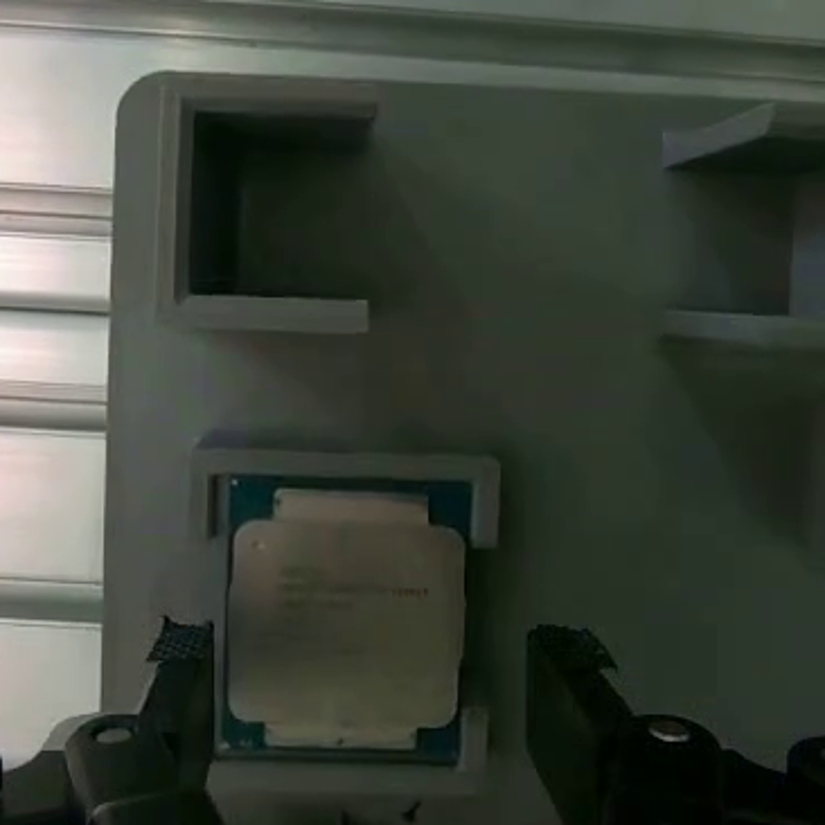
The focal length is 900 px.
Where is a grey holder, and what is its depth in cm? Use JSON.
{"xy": [823, 226], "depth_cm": 16.6}
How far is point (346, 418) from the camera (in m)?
0.176
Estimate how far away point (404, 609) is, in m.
0.164
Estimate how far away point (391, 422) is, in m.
0.176
